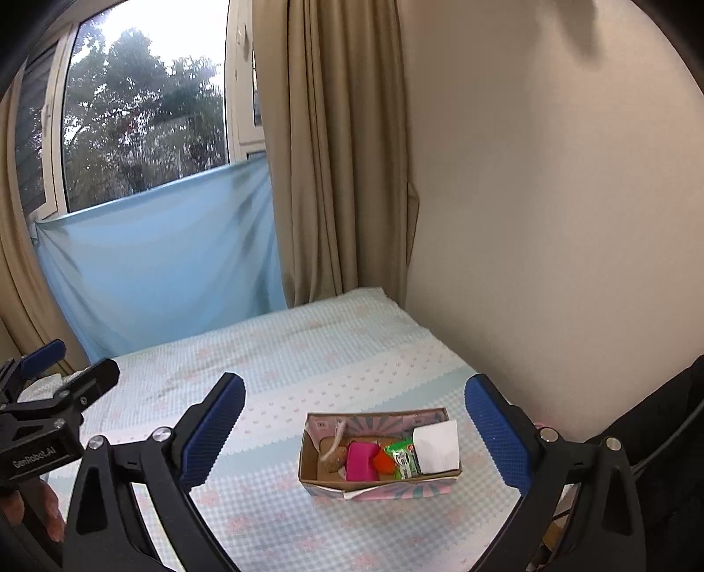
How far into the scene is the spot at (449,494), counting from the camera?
The spot at (449,494) sits about 0.442 meters away.
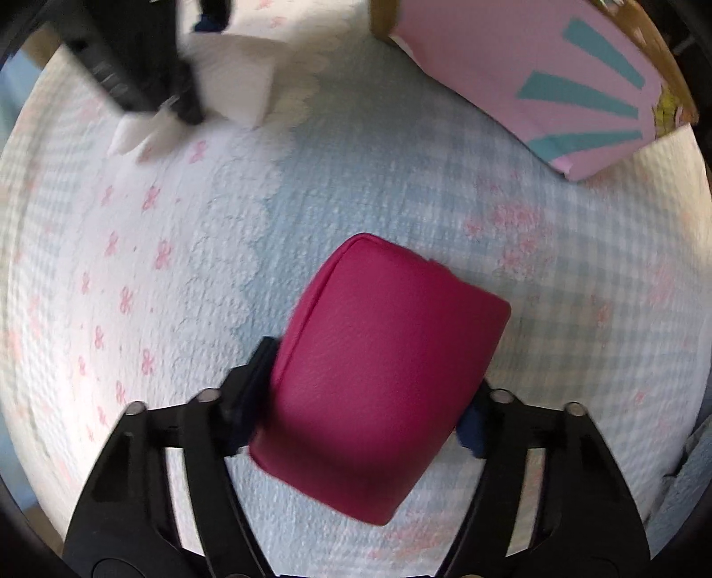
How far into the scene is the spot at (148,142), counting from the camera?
The spot at (148,142) sits about 0.118 meters away.
